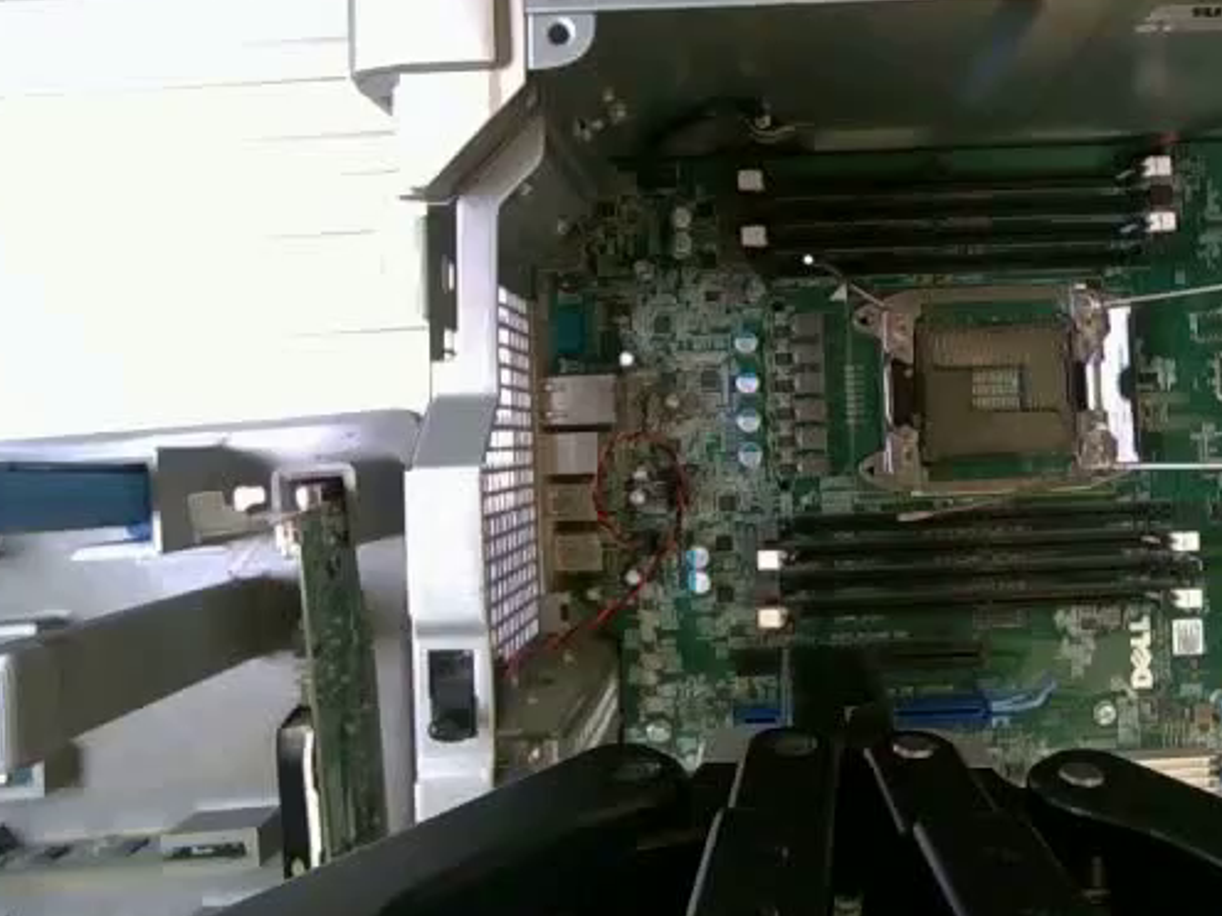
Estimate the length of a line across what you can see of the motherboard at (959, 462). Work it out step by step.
Actual size ≈ 22.4 cm
Edges: (951, 155), (968, 747)
Size in the image = √((968 − 951)² + (747 − 155)²) = 592 px
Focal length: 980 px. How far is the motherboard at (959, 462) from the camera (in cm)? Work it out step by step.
Distance from the camera = focal length × actual size / size in the image = 980 × 22.4 / 592 = 37.1 cm
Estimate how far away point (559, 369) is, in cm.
35.6
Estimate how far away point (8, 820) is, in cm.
36.5
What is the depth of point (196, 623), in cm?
33.1
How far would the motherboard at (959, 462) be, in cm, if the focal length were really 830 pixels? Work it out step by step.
Distance from the camera = focal length × actual size / size in the image = 830 × 22.4 / 592 = 31.4 cm
